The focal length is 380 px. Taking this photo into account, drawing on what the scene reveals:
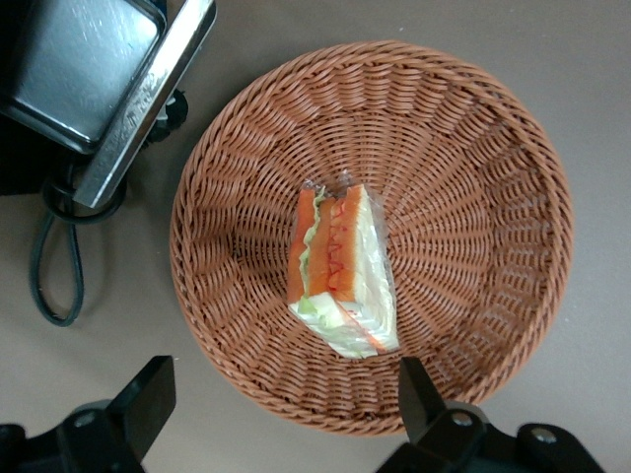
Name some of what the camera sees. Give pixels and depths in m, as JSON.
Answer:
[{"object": "round reddish-brown wicker basket", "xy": [493, 177], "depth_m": 0.300}, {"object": "wrapped triangular sandwich", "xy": [340, 271], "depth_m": 0.215}]

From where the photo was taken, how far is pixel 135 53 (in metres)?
0.255

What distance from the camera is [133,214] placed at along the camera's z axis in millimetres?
328

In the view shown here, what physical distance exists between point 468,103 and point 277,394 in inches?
10.28

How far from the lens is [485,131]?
0.915ft

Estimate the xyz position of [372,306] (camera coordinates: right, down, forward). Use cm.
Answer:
(3.2, 3.9, 22.8)

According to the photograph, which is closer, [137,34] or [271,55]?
[137,34]

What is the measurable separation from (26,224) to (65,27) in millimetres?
176

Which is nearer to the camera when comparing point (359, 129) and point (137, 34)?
point (137, 34)

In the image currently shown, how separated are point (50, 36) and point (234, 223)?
6.67 inches

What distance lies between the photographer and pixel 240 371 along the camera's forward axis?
0.294 meters

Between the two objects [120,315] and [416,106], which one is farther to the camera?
[120,315]

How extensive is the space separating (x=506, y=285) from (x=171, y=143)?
299 millimetres

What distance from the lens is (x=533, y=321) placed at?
28.2cm

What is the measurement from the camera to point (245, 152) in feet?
0.950

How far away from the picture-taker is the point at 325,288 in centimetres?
20.7

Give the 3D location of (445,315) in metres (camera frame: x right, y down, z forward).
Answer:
(0.109, 0.063, 0.327)

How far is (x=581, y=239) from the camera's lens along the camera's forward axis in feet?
1.091
